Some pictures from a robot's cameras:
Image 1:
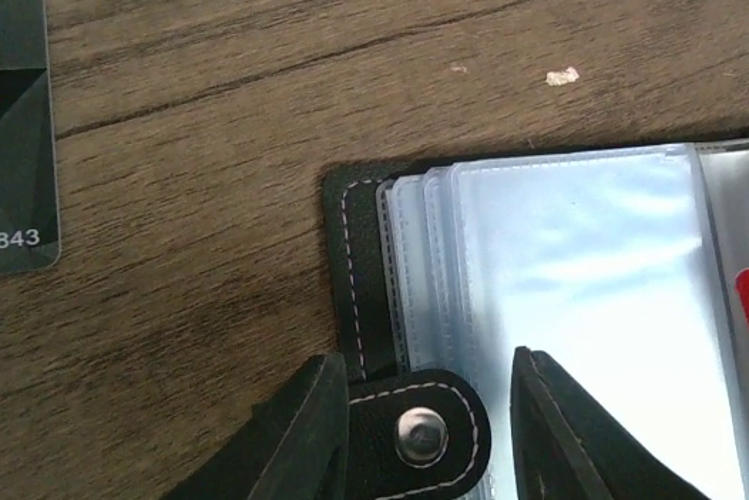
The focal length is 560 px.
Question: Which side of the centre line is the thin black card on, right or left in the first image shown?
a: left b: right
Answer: a

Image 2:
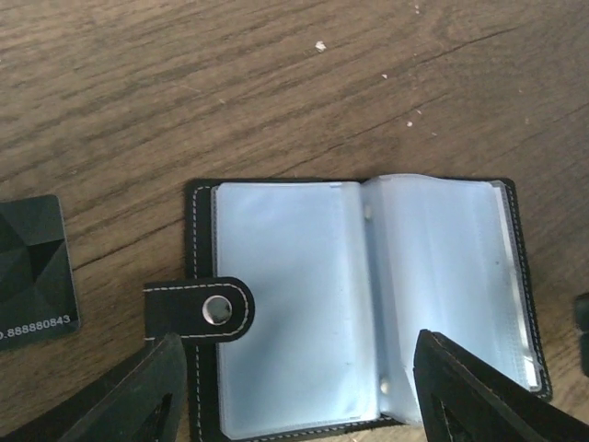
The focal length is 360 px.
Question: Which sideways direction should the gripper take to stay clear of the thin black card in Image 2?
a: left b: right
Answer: b

